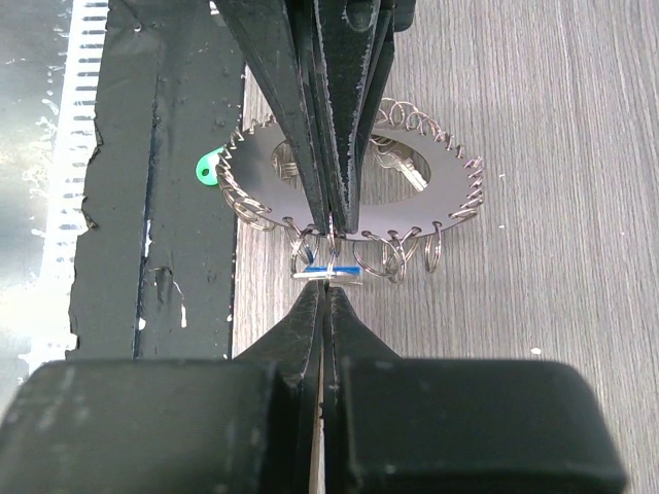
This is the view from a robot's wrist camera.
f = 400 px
| depth at the surface at [106, 266] | 0.259 m |
| distance from camera to the surface at [597, 43] | 0.278 m |
| the surface at [139, 276] observed depth | 0.258 m |
| depth to the surface at [276, 202] | 0.179 m |
| depth to the surface at [579, 79] | 0.274 m |
